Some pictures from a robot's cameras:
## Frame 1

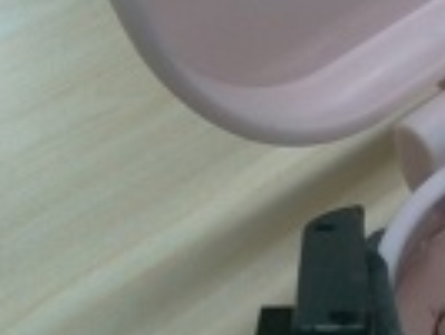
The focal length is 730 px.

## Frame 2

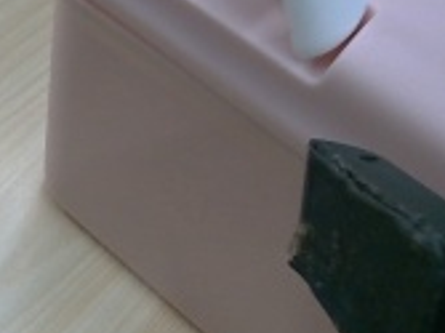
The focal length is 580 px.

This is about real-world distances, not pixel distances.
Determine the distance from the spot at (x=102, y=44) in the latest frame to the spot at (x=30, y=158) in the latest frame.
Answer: 120 mm.
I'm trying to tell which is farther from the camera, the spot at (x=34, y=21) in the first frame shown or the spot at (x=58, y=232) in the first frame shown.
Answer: The spot at (x=34, y=21) in the first frame shown.
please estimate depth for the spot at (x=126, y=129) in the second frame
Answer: 177 mm.
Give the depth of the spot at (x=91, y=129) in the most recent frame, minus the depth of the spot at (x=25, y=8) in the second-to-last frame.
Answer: -121 mm.
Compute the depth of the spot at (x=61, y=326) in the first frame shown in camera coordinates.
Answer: 231 mm.
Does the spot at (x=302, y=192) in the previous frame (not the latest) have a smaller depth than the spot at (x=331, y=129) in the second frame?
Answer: No.
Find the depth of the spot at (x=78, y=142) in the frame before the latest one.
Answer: 269 mm.
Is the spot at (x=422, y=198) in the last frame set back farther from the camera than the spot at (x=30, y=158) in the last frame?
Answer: No.
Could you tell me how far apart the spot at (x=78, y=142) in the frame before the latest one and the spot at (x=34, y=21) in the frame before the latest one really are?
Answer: 64 mm.
